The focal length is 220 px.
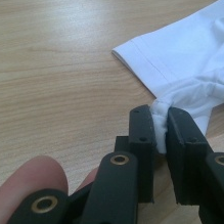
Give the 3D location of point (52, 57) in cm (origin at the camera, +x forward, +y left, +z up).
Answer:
(13.8, 3.5, 3.3)

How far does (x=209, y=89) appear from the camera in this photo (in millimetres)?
104

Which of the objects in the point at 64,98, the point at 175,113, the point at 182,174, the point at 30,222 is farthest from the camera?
the point at 64,98

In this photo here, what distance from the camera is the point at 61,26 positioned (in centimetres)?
15.4

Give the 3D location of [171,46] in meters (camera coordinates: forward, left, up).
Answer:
(0.142, -0.039, 0.043)

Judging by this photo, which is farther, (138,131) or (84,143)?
(84,143)

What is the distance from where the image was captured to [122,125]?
116 millimetres

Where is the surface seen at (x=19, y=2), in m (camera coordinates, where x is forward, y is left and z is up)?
(0.164, 0.064, 0.077)

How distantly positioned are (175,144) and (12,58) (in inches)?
4.24

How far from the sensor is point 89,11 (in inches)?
6.46

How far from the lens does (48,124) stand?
0.115 meters

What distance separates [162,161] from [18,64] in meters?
0.099

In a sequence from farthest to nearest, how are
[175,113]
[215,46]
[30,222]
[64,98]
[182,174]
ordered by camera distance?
[215,46] > [64,98] > [175,113] > [182,174] > [30,222]

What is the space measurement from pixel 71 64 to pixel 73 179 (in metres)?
0.070

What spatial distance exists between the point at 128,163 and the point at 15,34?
0.397 ft

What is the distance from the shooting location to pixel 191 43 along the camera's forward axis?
0.147m

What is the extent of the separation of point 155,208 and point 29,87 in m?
0.089

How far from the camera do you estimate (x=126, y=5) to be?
171 mm

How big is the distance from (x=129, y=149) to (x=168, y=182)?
0.039 meters

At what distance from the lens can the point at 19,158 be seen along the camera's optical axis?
0.106 meters

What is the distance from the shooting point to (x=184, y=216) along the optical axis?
94 mm

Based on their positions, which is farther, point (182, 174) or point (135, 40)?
point (135, 40)
